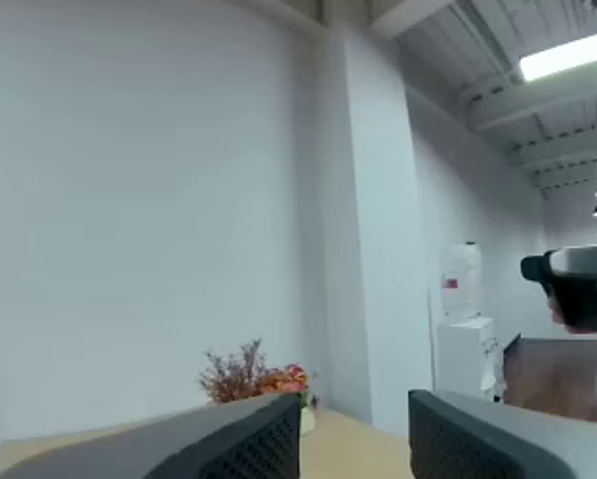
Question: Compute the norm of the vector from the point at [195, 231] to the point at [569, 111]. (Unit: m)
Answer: Around 4.3 metres.

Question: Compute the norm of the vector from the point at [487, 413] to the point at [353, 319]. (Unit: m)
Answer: Around 1.3 metres.

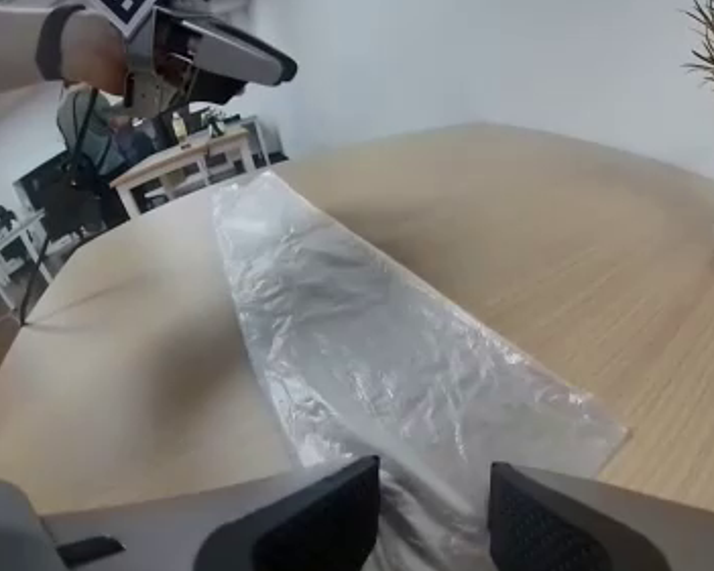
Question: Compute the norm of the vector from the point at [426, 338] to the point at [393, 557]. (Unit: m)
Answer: Around 0.1 metres.

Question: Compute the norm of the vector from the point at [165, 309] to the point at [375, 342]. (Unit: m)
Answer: Around 0.2 metres.

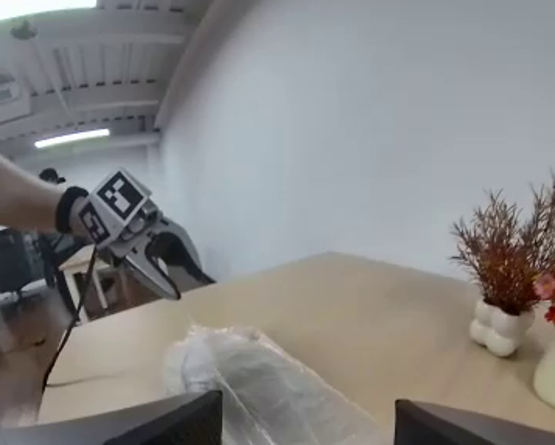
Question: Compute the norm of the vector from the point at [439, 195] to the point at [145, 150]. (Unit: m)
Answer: Around 5.6 metres.

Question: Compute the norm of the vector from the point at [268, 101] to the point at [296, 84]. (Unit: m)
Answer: Around 0.3 metres.

